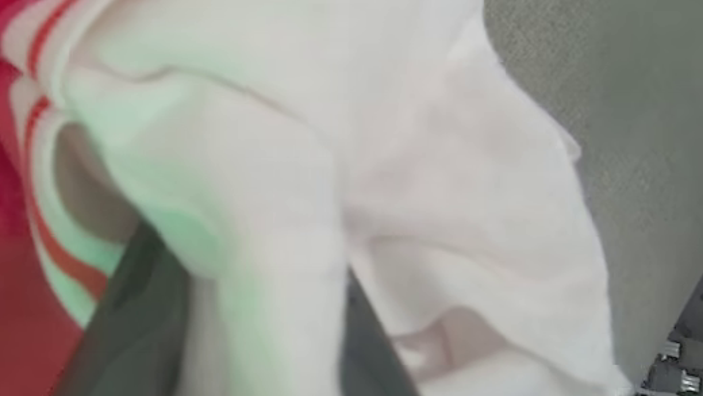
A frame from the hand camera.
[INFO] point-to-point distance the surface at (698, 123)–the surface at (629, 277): 67 millimetres
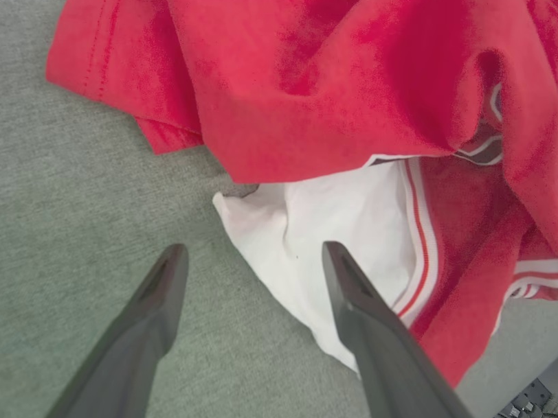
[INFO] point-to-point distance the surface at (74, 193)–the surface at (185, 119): 54 millimetres
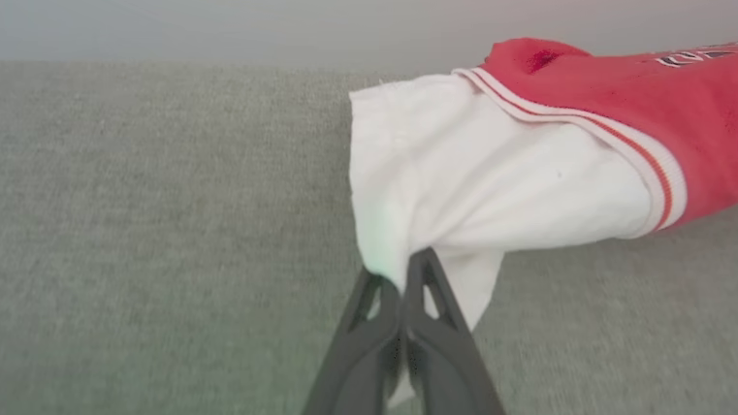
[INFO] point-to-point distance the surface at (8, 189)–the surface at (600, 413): 209 millimetres
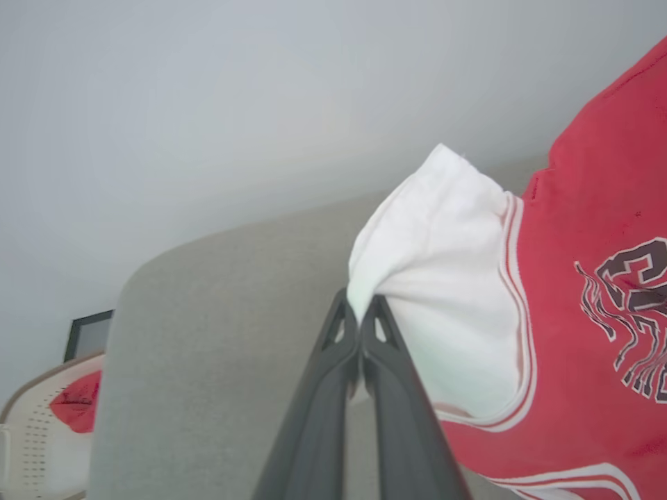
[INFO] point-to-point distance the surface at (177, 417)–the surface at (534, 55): 631 millimetres
